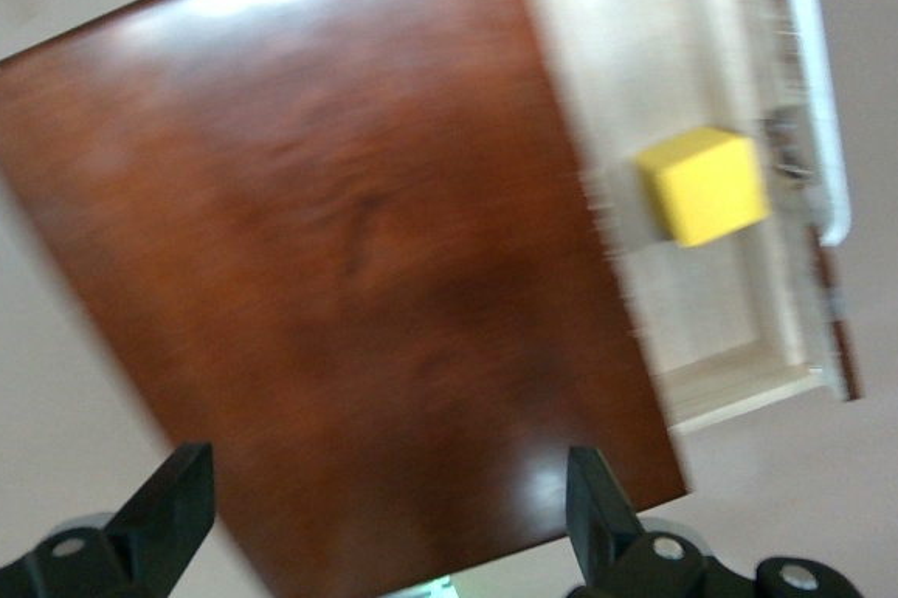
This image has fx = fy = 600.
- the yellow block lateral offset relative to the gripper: Right: 0.16 metres
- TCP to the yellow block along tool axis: 0.17 metres
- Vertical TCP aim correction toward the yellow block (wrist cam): Up
